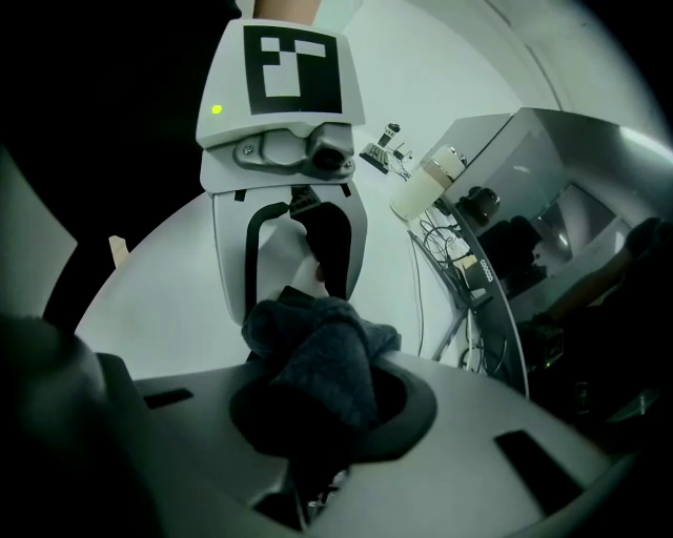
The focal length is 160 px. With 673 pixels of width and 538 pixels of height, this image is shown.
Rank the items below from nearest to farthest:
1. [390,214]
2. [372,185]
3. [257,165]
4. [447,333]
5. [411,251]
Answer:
[257,165] → [447,333] → [411,251] → [390,214] → [372,185]

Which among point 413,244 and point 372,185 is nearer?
point 413,244

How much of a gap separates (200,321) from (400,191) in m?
0.452

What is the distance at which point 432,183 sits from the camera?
30.2 centimetres

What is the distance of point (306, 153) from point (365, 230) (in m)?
0.079

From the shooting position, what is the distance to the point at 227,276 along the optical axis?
0.286ft

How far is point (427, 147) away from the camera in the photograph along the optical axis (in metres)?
1.229

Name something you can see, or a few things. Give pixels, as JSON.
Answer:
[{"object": "cloth", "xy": [321, 363]}]

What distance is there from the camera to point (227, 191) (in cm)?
7.7

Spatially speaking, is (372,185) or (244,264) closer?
(244,264)

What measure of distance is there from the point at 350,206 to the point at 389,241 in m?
0.192

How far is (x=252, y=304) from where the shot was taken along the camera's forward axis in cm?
10.0

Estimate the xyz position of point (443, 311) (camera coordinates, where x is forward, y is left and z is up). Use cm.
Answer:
(26.2, -20.1, -8.5)

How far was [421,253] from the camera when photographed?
33.2cm

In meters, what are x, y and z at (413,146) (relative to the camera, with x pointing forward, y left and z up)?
(1.247, -0.753, 1.181)

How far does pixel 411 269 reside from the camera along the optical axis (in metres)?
0.279

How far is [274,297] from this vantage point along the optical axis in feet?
0.457

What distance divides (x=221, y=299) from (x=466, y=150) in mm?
738
